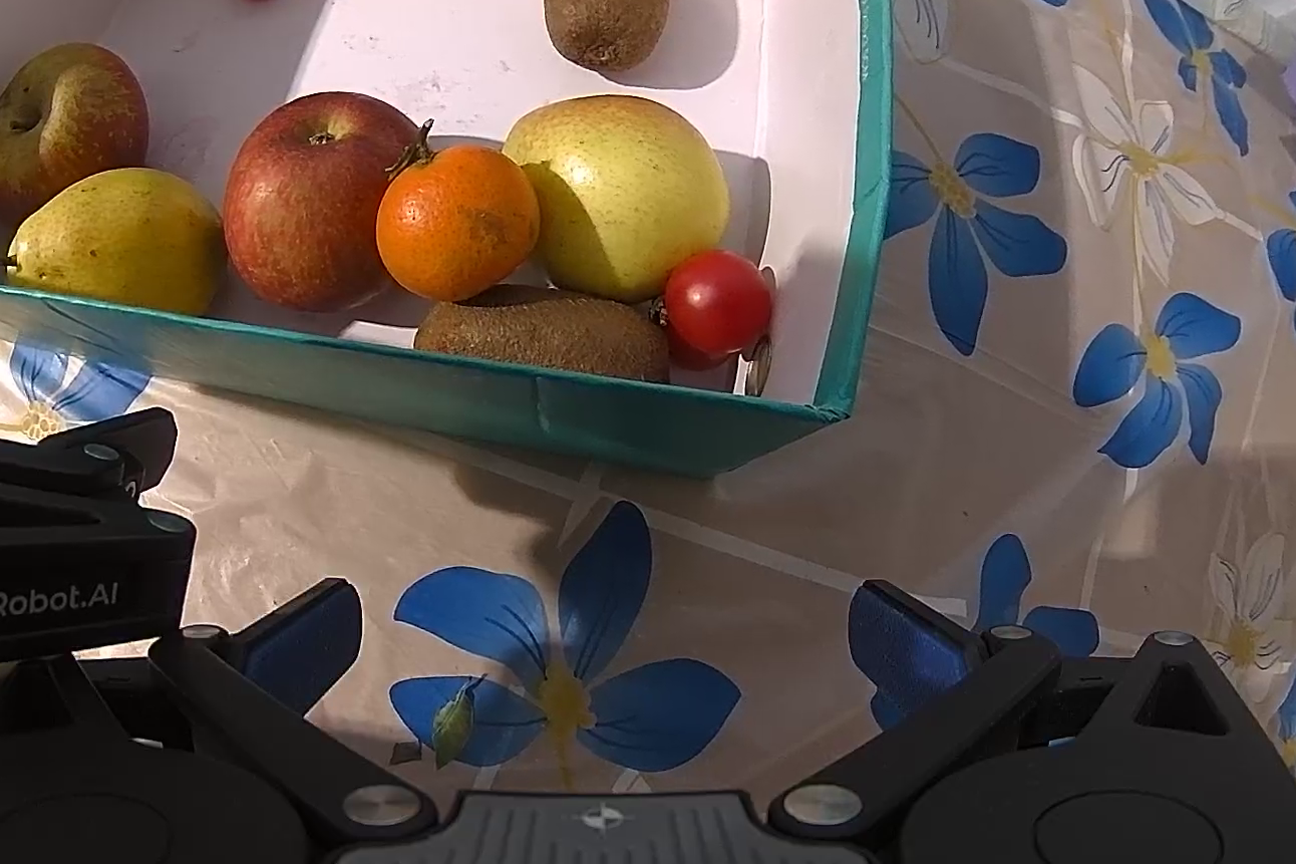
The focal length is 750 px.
Question: In image terms, which way, right or left, should the gripper shift to go from the red apple at pixel x=319, y=199 over to the greenish apple at pixel x=60, y=133?
Answer: left

Question: In a per-half count of items, which half's total, right or left, does the red apple at pixel x=319, y=199 add to?
Answer: left

Question: Filling the blank in 'the mandarin at pixel x=459, y=221 is to the ___ of the yellow pear', which word makes it false, right or left?
Answer: left

